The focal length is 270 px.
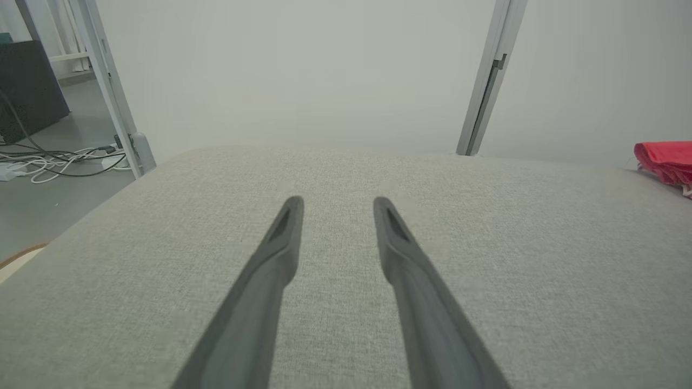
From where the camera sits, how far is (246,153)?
17.92 inches

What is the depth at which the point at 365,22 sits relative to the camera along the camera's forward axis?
2.032ft

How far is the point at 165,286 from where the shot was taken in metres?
0.211

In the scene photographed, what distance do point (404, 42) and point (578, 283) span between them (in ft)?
1.967

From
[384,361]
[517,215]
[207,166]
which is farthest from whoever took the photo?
[207,166]

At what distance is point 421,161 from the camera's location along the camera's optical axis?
16.49 inches

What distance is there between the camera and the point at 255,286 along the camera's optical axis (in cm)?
7.6

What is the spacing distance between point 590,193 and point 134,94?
1.107m

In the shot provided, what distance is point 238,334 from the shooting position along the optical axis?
2.51 inches

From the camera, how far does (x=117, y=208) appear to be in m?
0.309

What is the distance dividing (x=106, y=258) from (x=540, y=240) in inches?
16.43

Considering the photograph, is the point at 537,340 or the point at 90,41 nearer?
the point at 537,340

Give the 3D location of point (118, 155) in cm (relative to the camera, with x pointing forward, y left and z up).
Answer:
(116.6, 103.0, 13.8)

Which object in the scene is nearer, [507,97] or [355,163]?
[355,163]

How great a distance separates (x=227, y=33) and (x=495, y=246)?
756 millimetres

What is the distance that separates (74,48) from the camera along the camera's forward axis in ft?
7.599

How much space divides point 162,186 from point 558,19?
84.9 centimetres

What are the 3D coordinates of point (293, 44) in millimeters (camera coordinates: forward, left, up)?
(660, 132, 357)

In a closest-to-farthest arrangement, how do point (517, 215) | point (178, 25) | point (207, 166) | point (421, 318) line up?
1. point (421, 318)
2. point (517, 215)
3. point (207, 166)
4. point (178, 25)

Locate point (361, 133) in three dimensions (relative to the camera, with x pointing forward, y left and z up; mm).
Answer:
(761, -45, 152)

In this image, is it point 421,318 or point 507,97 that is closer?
point 421,318

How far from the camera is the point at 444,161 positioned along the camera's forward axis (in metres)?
0.422

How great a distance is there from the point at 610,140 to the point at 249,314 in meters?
0.994
